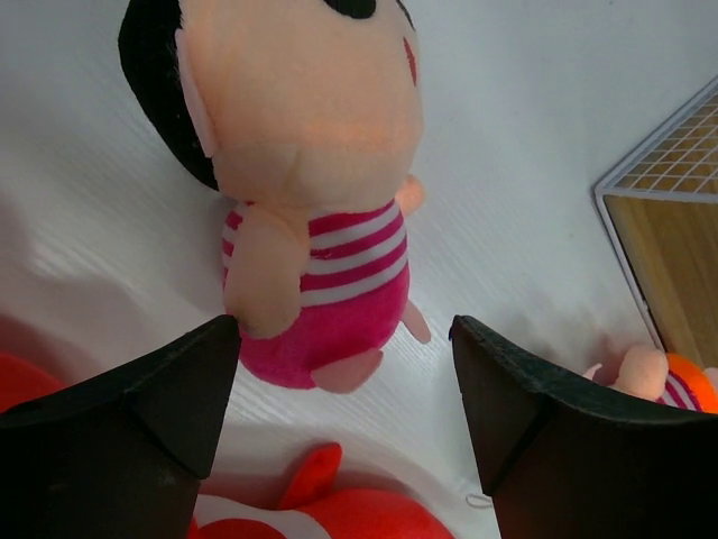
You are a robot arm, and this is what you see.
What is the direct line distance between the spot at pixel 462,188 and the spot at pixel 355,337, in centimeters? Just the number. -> 12.4
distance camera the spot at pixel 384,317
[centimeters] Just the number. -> 17.9
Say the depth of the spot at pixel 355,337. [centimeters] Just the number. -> 17.2
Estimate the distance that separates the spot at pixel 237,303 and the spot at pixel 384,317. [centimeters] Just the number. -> 6.1
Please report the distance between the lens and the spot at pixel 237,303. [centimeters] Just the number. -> 14.6
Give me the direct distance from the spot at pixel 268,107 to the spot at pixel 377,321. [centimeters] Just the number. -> 9.2
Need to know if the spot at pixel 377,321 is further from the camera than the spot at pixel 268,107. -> Yes.
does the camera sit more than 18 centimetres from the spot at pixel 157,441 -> No.
